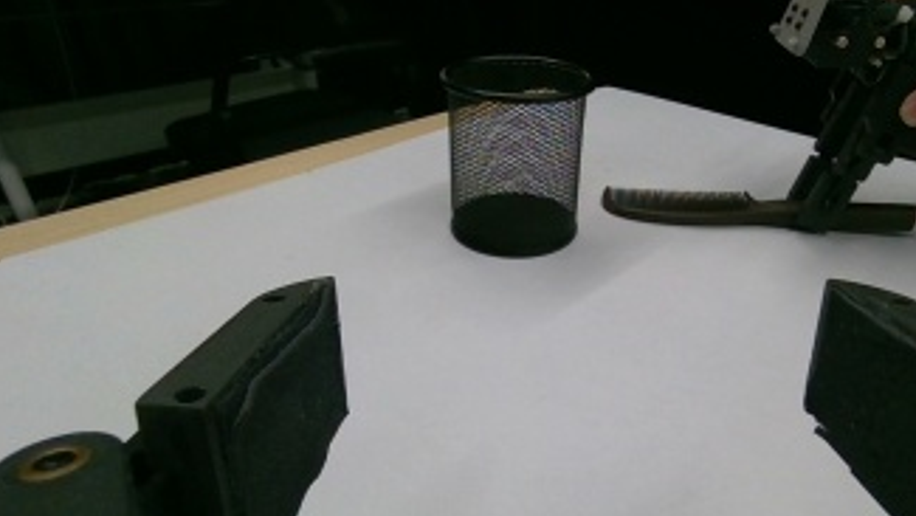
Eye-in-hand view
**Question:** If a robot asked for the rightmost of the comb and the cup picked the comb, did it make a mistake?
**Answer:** No

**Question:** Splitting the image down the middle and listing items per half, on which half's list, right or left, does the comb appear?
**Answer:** Right

